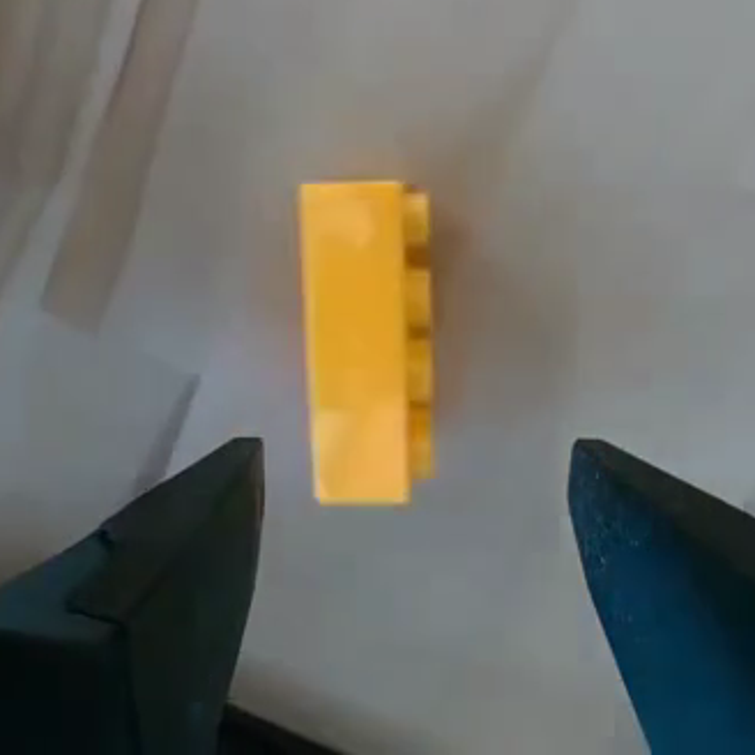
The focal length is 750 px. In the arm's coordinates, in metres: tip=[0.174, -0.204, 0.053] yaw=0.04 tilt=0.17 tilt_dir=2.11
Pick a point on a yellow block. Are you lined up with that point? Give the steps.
Yellow block: at (362, 341)
Going straight down, the gripper lands at: (430, 393)
Gap right in the picture ≈ -0.014 m
Gap up in the picture ≈ 0.013 m
Picture right, in the arm's axes = (cos(yaw), sin(yaw)) = (cos(0.04), sin(0.04)) = (0.999, 0.040)
Picture up, in the arm's axes = (-sin(yaw), cos(yaw)) = (-0.040, 0.999)
Move = gap right * picture right + gap up * picture up = -0.014 * (0.999, 0.040) + 0.013 * (-0.040, 0.999) = (-0.015, 0.012) m
Target = tip + move = (0.174, -0.204) + (-0.015, 0.012) = (0.159, -0.192) m
Distance to move = sqrt((-0.015)^2 + 0.012^2) = 0.019 m
Lined up (within 0.02 m)? 0.019 < 0.02, so yes
